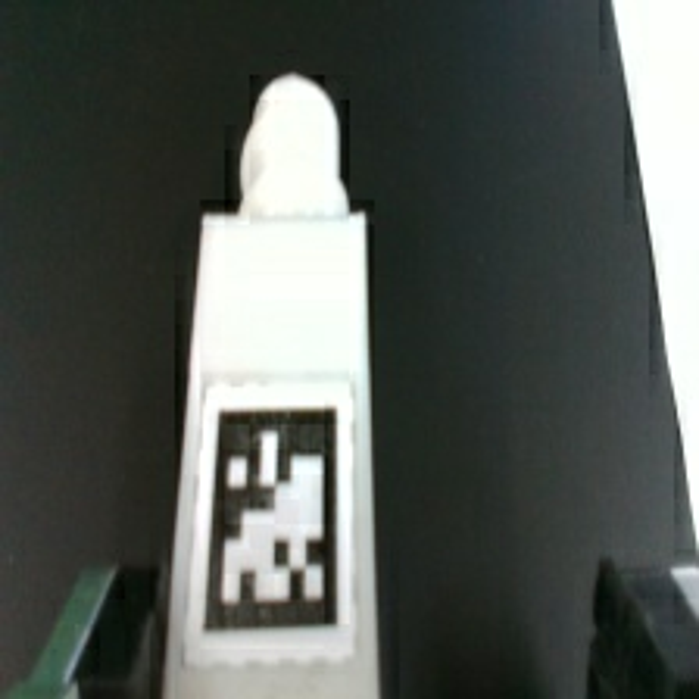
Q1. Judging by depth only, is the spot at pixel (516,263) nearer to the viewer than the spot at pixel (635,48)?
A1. yes

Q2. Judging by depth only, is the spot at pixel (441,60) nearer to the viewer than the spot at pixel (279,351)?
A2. no

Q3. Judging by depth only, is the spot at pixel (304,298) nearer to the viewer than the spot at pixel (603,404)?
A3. yes

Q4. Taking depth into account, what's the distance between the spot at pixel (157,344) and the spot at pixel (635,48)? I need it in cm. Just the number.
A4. 14.6

